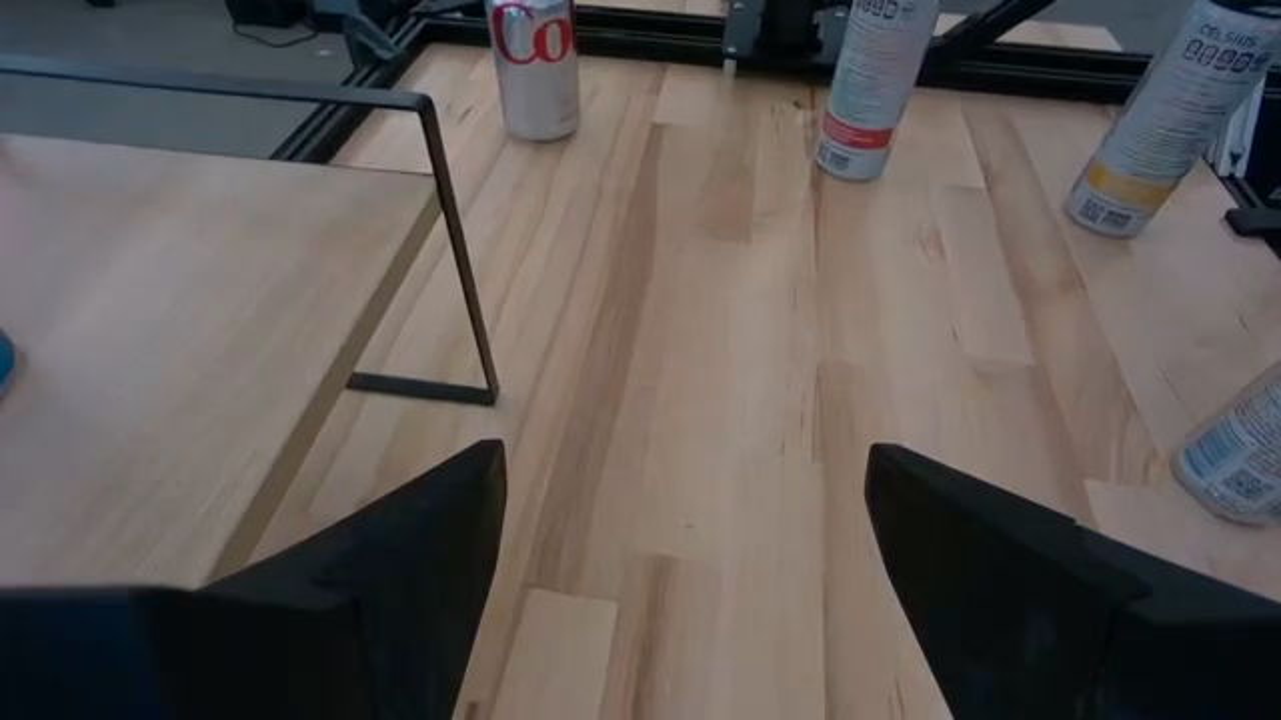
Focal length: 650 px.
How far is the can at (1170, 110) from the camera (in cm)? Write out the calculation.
Physical size ~ 5.5 cm
Opposite edges: (1140, 89), (1212, 139)
Size in pixels = sqrt((1212 - 1140)**2 + (139 - 89)**2) = 88 px
Depth = focal length * physical size / size in pixels = 650 * 5.5 / 88 = 40.6 cm
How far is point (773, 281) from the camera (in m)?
0.439
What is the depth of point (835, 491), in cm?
33.7
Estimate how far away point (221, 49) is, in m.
2.553
